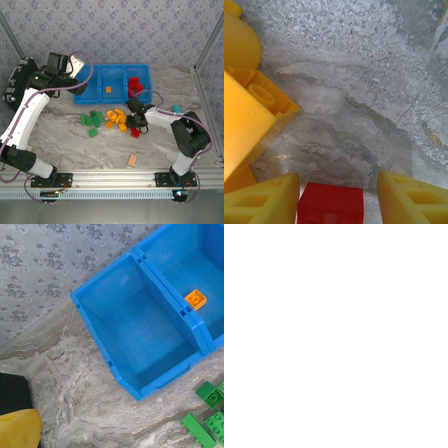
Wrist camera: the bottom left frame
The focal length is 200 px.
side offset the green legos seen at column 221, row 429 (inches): 5.6 to the right
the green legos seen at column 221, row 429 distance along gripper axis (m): 0.171
